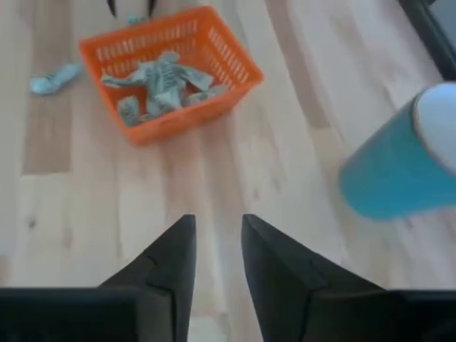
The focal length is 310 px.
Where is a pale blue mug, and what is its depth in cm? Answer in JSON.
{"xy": [418, 170], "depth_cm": 23.3}
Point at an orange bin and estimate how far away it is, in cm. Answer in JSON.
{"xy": [192, 32], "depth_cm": 34.9}
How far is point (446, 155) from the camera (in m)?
0.219
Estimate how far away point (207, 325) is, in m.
0.261
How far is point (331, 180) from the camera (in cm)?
33.3
